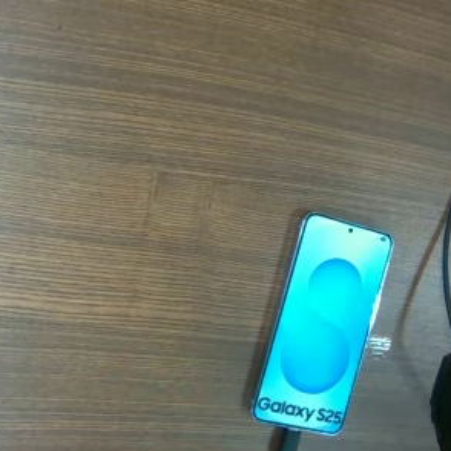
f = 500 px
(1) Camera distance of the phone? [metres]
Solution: 0.341 m
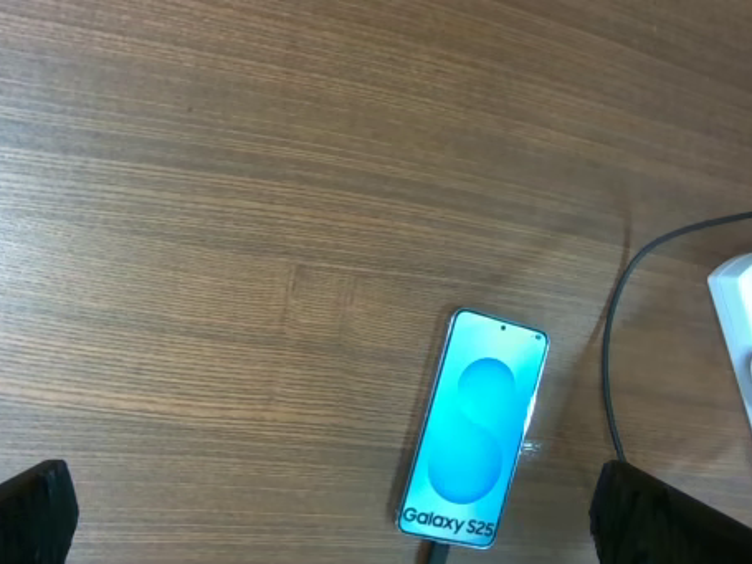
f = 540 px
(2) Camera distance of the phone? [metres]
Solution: 0.341 m
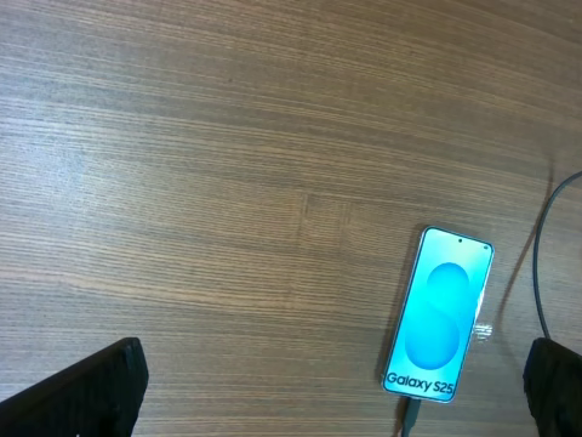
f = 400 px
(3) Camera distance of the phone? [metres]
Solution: 0.341 m
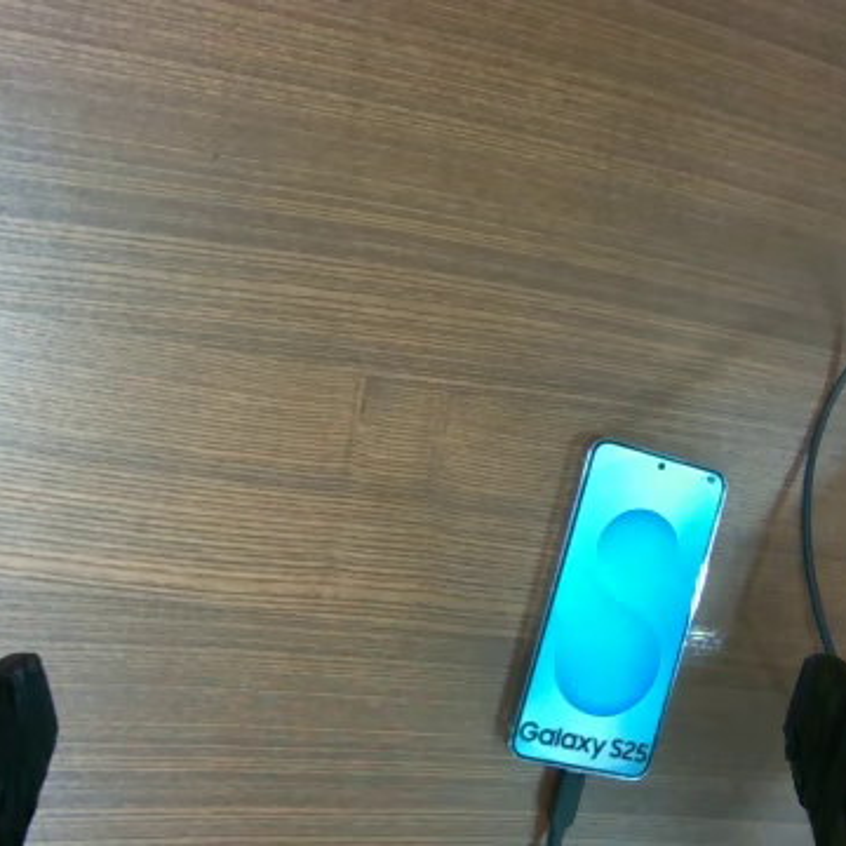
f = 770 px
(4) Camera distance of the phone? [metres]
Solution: 0.341 m
